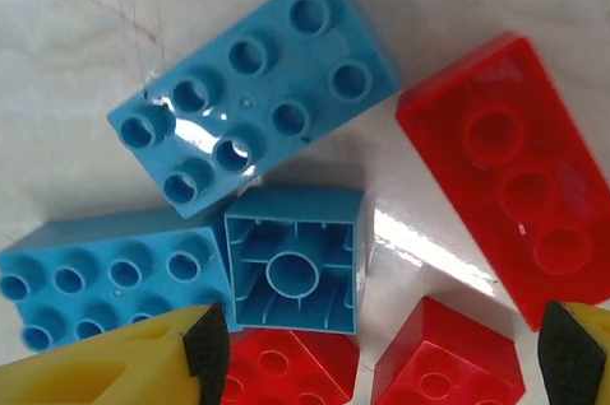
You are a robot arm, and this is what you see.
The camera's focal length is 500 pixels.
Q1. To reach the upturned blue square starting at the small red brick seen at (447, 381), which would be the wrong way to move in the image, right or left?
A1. right

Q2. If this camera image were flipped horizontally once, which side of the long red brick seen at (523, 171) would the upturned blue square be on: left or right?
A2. right

